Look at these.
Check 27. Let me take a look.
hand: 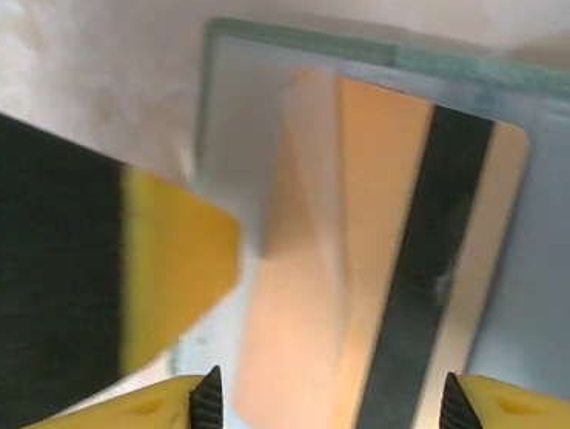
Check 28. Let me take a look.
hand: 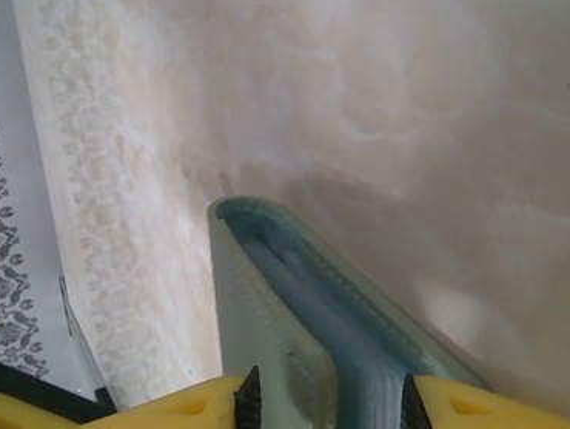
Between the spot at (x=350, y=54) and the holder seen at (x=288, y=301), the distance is 5 cm.
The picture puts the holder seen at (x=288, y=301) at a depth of 12 cm.
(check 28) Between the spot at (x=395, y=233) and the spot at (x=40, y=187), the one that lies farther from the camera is the spot at (x=40, y=187).
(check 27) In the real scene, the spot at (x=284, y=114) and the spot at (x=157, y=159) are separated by 6 cm, point to point.
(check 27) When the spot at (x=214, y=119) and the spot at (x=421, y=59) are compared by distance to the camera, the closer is the spot at (x=421, y=59).
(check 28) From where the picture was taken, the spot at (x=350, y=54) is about 11 cm away.
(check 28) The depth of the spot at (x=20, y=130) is 67 cm.
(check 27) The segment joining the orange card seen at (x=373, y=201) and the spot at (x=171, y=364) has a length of 9 cm.
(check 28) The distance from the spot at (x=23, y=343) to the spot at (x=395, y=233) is 73 cm.
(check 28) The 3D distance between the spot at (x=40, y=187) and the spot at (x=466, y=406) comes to 69 cm.
